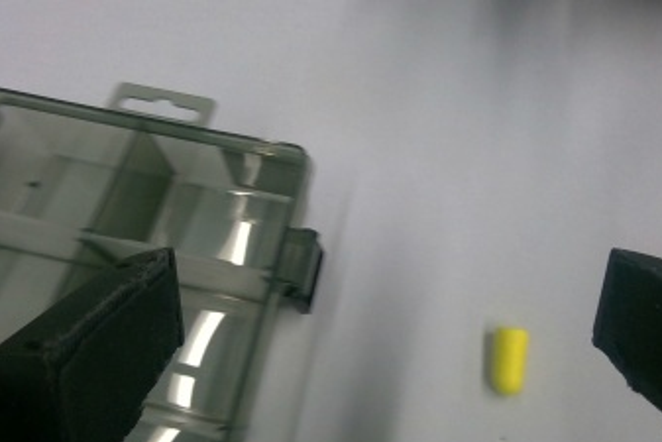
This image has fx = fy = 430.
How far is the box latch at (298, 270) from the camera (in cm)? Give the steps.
Real size ≈ 2.4 cm
Edge pixels: (293, 296), (308, 229)
Size in pixels = sqrt((308 - 293)^2 + (296 - 229)^2) = 69 px
Distance = focal length * real size / size in pixels = 430 * 2.4 / 69 = 15.0 cm
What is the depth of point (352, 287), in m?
0.182
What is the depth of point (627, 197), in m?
0.207
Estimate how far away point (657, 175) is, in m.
0.212
